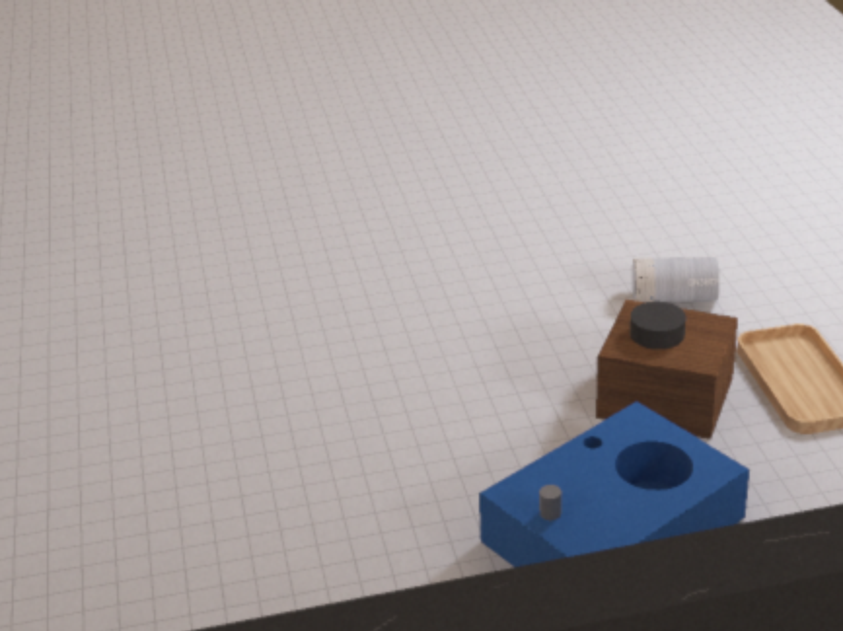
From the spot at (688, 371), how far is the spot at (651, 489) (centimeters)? Around 8.1 cm
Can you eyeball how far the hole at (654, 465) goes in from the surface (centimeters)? Around 3.1 cm
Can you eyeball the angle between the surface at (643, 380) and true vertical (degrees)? Around 0 degrees
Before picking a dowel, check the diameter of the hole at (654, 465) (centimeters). Around 4.6 cm
